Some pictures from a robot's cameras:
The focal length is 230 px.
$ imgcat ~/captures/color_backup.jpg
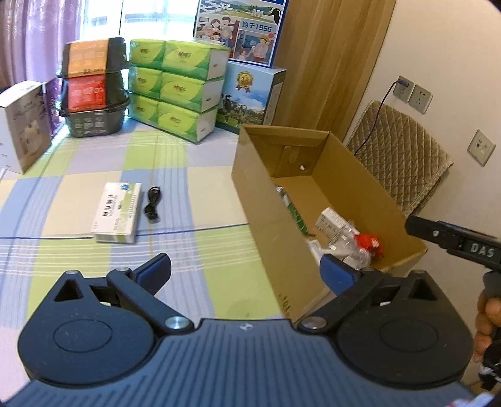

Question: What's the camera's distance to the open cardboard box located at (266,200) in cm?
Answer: 33.6 cm

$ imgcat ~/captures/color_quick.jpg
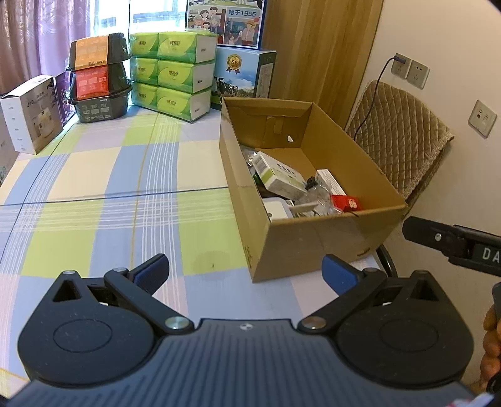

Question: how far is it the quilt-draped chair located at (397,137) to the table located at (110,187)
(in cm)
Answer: 87.1 cm

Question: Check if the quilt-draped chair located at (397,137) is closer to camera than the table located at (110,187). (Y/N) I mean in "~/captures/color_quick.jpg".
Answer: N

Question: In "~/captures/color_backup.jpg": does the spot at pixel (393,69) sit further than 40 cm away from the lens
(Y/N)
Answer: Y

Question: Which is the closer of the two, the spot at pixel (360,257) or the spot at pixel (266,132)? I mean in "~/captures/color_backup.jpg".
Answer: the spot at pixel (360,257)

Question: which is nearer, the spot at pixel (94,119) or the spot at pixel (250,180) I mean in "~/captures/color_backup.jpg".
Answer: the spot at pixel (250,180)

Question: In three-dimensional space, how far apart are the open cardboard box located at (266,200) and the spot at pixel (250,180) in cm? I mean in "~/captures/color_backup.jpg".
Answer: 7.3 cm

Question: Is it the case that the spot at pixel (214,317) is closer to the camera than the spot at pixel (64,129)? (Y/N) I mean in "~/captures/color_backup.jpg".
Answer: Y

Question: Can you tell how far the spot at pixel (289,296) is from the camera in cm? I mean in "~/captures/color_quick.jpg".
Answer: 30.6 cm

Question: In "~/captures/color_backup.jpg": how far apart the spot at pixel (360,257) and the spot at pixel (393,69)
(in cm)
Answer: 82.8 cm

